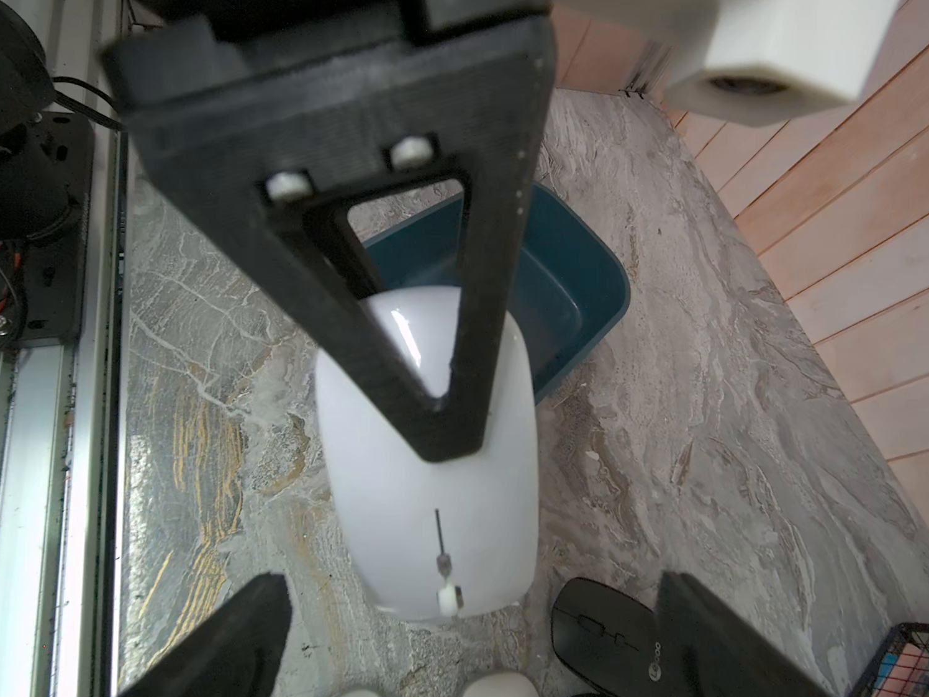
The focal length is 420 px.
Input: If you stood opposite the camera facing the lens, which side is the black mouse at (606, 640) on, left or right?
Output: left
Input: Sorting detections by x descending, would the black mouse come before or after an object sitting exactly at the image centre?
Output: before
